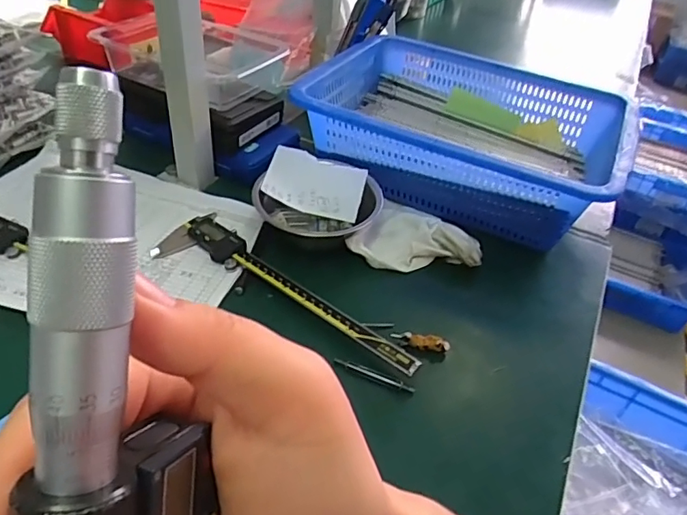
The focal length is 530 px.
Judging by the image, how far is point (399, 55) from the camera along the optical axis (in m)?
0.707

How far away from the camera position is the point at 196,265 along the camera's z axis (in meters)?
0.507

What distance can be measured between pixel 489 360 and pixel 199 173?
14.18 inches

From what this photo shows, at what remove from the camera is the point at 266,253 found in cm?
52.8

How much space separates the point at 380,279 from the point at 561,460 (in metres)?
0.221

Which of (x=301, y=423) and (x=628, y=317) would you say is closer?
(x=301, y=423)

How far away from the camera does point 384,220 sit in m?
0.553

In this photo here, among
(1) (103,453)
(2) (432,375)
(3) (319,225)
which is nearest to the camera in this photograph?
(1) (103,453)

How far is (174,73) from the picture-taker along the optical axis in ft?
1.655

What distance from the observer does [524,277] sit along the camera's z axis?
540 mm

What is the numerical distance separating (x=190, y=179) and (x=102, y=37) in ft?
0.615

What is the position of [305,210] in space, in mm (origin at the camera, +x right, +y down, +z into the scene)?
(-39, -49, 545)

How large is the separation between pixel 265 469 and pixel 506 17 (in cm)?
231.7

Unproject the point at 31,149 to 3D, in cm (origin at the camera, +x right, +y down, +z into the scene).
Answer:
(-35.7, -12.4, 60.9)

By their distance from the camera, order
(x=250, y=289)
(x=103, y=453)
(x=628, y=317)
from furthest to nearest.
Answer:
(x=628, y=317)
(x=250, y=289)
(x=103, y=453)

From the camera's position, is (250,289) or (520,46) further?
(520,46)

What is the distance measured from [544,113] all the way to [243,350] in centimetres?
62.2

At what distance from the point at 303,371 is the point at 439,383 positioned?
1.084ft

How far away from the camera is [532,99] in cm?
64.9

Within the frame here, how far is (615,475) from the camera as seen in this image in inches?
25.67

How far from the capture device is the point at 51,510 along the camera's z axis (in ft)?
0.324

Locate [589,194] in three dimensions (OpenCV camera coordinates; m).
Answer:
(0.208, -0.053, 0.450)

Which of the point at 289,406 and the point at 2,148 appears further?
the point at 2,148
